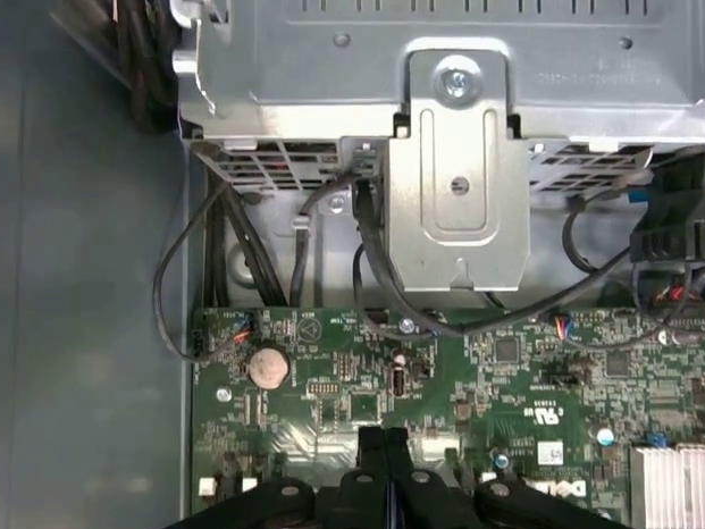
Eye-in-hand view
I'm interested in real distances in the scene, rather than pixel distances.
d(pixel [201, 204], pixel [687, 447]) - 270 millimetres
camera range to pixel [23, 21] - 112 millimetres
depth at pixel [53, 246] - 121 millimetres
which farther pixel [36, 519] vs pixel [687, 447] - pixel [687, 447]
camera depth of pixel [93, 504] - 143 millimetres
viewer distance to pixel [546, 255] - 250 millimetres
real distance pixel [93, 504] to pixel [546, 255] - 234 millimetres
